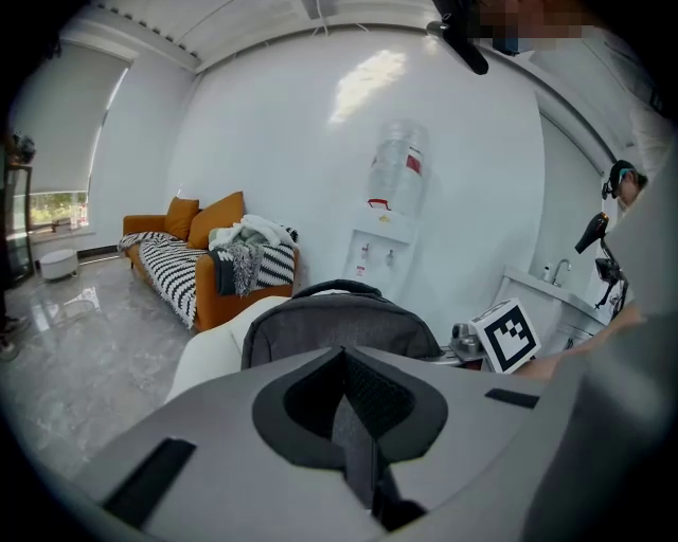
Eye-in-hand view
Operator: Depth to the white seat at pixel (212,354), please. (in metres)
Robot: Around 0.340 m
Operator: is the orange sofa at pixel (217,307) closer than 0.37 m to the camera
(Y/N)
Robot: N
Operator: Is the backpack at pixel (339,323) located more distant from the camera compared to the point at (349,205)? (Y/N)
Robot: N
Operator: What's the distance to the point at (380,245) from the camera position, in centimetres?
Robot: Around 64.0 cm
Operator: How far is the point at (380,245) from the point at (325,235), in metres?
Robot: Around 0.455 m
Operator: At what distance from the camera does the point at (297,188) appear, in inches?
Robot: Around 38.5 in
